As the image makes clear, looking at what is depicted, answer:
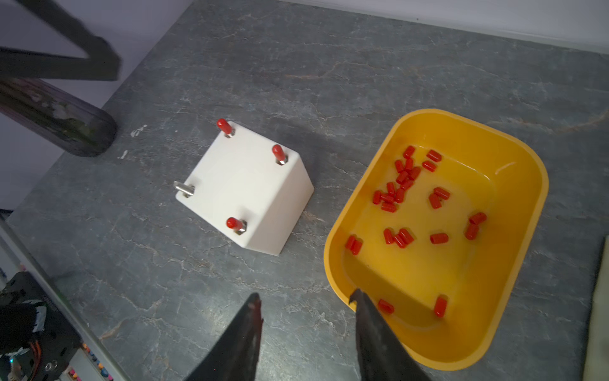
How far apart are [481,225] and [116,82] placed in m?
0.778

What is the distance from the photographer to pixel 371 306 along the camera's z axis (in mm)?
83

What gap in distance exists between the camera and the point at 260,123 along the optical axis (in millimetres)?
400

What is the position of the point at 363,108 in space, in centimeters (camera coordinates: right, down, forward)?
(9.8, -12.4, 36.9)

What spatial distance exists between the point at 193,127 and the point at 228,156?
9.38 inches

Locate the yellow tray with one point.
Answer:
(540, 184)

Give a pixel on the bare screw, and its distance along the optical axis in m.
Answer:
(184,189), 0.235 m

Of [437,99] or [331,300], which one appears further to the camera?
[437,99]

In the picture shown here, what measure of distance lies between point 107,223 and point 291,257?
0.350 m

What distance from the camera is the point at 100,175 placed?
43.0 cm

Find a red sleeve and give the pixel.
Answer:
(278, 153)

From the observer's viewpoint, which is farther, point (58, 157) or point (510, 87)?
point (58, 157)

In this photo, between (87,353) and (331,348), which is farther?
(87,353)

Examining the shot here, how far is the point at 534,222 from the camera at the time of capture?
21.1cm

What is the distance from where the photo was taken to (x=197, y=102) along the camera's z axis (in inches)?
17.77

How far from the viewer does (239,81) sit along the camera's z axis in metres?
0.449

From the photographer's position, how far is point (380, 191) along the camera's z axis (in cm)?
30.9

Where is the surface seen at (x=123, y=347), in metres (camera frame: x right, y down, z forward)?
(-0.262, 0.217, 0.305)

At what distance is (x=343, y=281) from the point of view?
0.248 m

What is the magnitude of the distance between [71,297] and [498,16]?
0.831 metres
